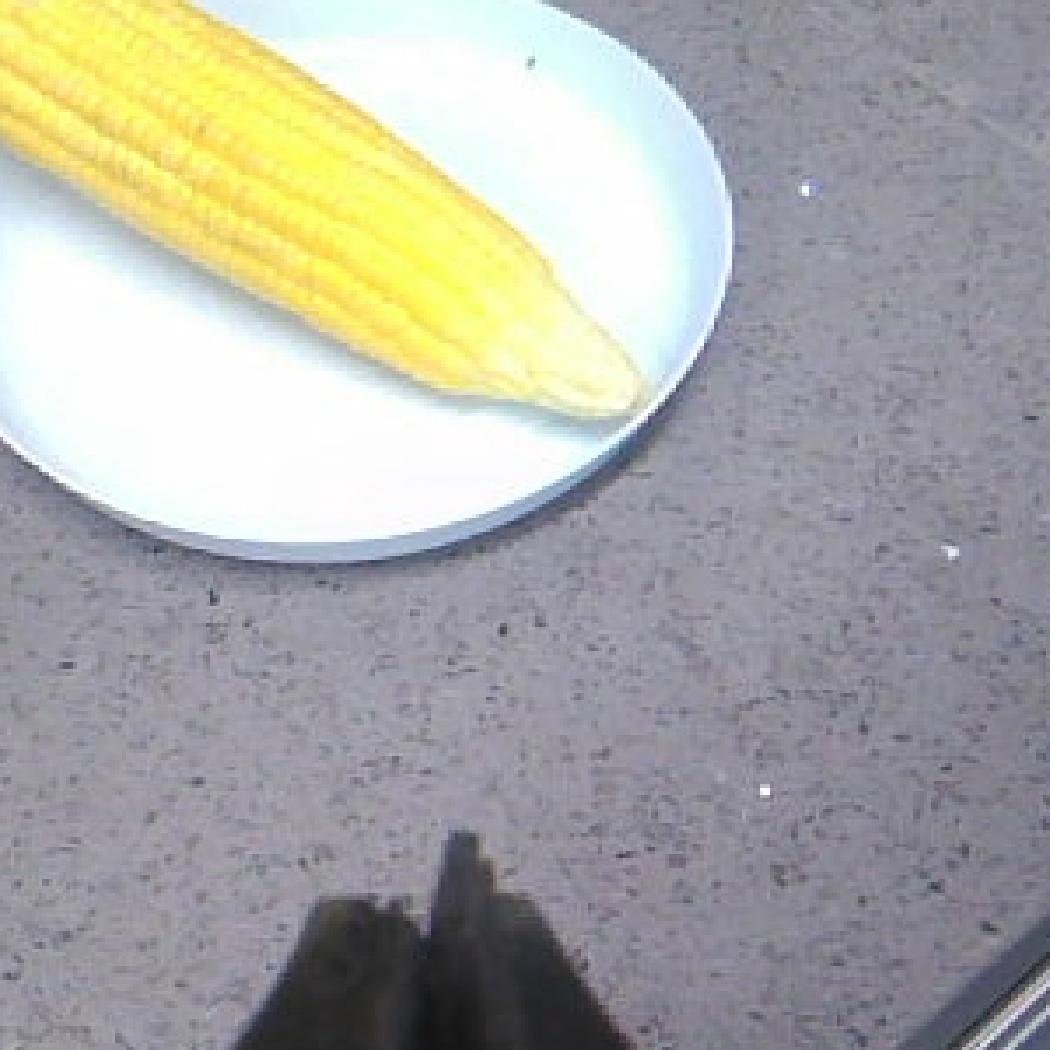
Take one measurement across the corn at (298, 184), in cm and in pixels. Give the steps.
Real size ~ 4.6 cm
Opposite edges: (237, 285), (349, 103)
Size in the image = sqrt((349 - 237)**2 + (285 - 103)**2) = 214 px
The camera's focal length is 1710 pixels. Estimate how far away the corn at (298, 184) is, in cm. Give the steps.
Depth = focal length * real size / size in the image = 1710 * 4.6 / 214 = 36.8 cm
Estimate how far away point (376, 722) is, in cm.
34.2
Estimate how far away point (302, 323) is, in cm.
39.9
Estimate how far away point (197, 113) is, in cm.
36.5
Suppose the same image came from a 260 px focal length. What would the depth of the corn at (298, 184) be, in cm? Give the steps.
Depth = focal length * real size / size in the image = 260 * 4.6 / 214 = 5.6 cm
